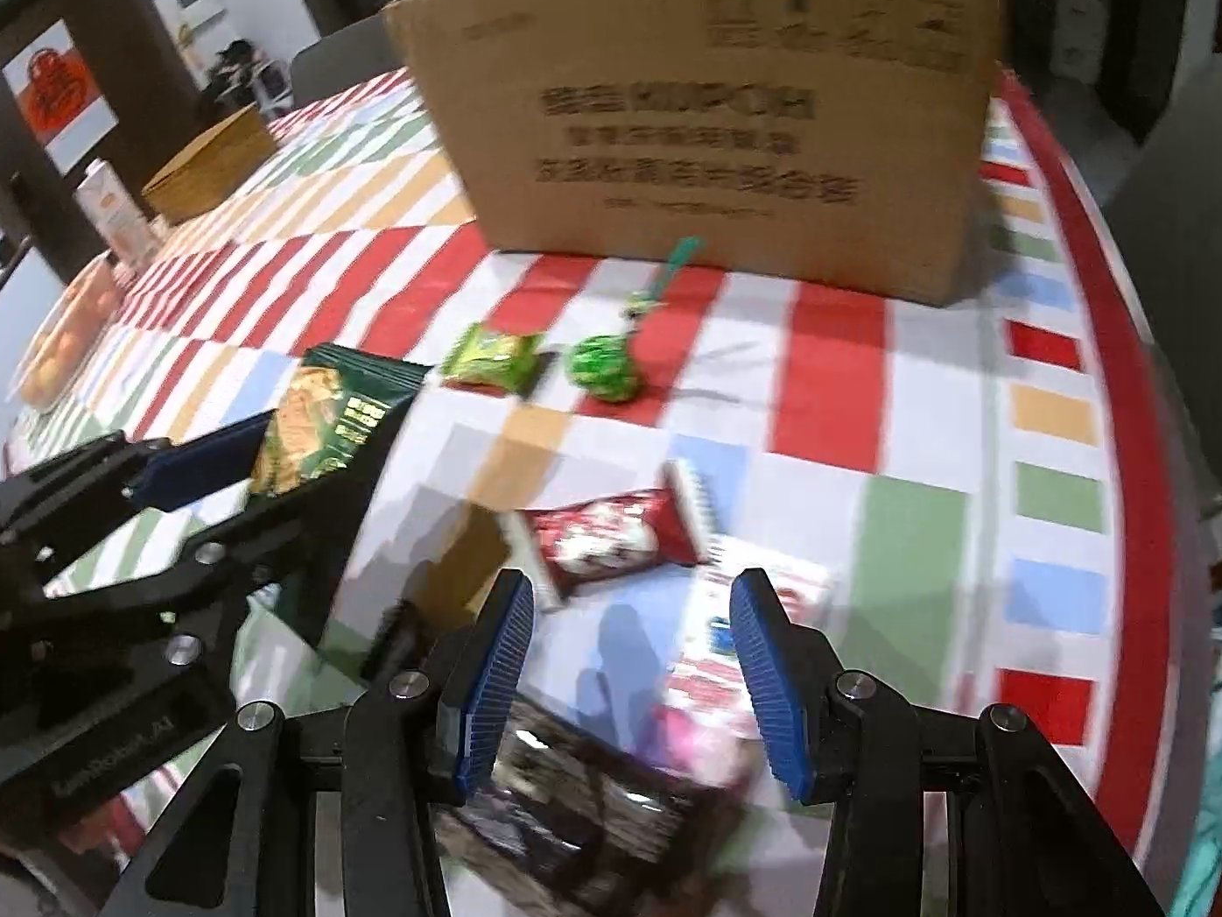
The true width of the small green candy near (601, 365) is 0.024 m.
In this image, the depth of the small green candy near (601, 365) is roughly 0.193 m.
